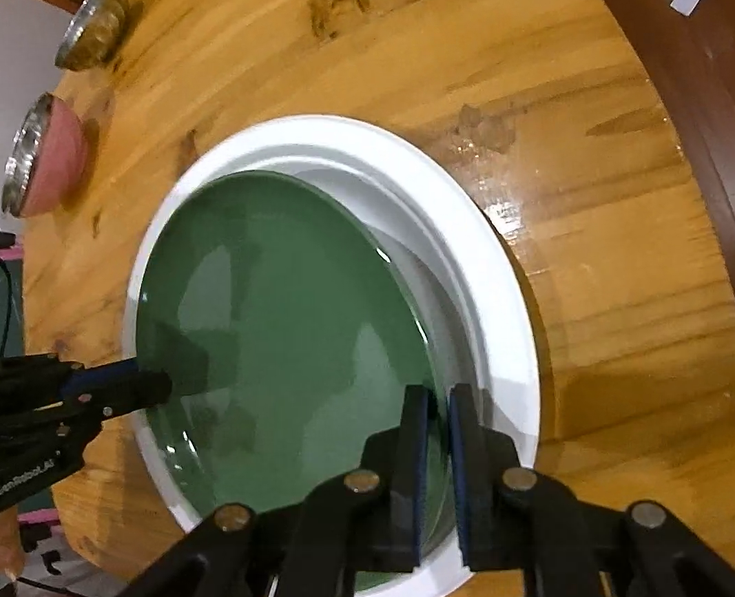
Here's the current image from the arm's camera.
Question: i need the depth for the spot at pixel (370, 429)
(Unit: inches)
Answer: About 5.9 in.

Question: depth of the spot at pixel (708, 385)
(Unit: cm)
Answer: 10.4 cm from the camera.

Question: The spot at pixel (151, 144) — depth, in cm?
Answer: Roughly 26.5 cm from the viewpoint.

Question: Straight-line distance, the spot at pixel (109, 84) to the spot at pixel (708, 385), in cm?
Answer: It comes to 51.4 cm.

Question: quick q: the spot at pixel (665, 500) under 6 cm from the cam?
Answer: No.

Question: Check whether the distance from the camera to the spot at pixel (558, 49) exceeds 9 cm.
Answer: Yes.

